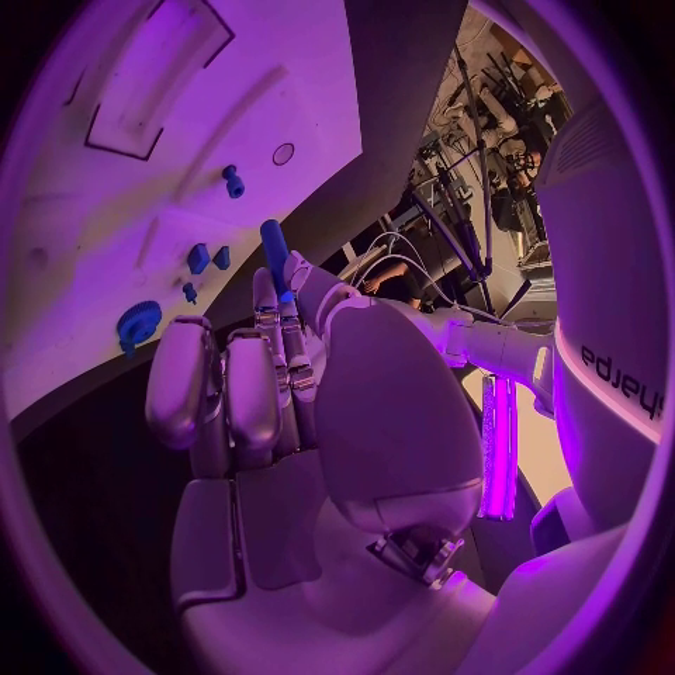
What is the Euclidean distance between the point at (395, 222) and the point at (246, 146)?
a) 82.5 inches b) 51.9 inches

b)

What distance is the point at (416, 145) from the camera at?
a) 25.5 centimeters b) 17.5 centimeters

a)

